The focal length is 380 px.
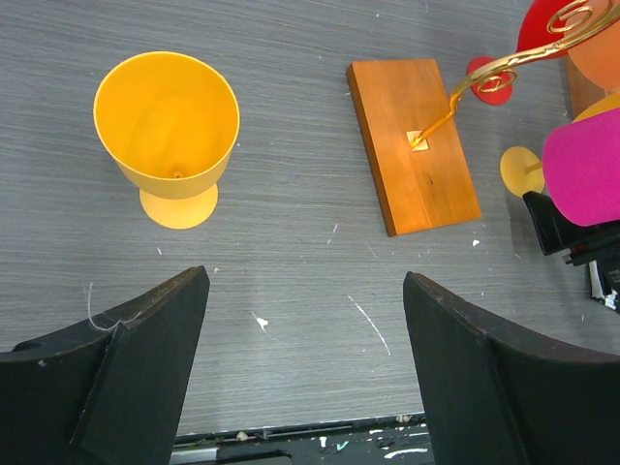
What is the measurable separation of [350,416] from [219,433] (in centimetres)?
13.1

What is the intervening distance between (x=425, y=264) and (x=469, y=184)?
11.3 centimetres

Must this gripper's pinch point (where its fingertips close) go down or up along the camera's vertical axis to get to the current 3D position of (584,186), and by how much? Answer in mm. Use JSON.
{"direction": "up", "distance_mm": 51}

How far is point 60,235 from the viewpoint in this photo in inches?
13.53

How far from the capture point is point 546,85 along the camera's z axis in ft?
1.834

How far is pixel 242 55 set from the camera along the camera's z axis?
429 millimetres

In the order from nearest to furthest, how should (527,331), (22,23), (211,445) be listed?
1. (527,331)
2. (211,445)
3. (22,23)

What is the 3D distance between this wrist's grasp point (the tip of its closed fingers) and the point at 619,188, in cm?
24.1

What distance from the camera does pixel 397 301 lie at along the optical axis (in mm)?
425

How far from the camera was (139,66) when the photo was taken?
23.1cm

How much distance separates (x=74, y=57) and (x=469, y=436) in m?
0.457

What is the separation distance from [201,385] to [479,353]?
324mm

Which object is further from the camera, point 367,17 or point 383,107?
point 367,17

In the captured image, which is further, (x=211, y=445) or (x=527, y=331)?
(x=211, y=445)

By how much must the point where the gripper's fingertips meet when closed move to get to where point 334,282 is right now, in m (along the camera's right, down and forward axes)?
(0.029, 0.035, 0.259)

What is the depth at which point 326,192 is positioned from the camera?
1.399ft

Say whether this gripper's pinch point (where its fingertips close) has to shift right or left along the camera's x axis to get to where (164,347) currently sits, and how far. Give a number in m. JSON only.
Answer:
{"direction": "left", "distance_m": 0.039}

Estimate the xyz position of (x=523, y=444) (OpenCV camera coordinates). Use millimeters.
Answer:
(40, 39, 70)

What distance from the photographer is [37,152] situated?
35.1cm

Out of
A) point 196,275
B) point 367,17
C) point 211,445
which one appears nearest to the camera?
point 196,275

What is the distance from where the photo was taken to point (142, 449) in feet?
0.307

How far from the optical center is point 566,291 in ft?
1.625

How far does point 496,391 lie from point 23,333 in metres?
0.380

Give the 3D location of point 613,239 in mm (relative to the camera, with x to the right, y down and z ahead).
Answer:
(310, 6, 383)

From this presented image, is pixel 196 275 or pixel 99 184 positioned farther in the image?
pixel 99 184

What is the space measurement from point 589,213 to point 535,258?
0.231 metres

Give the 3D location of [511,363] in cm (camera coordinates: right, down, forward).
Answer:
(3.8, 2.4, 7.1)
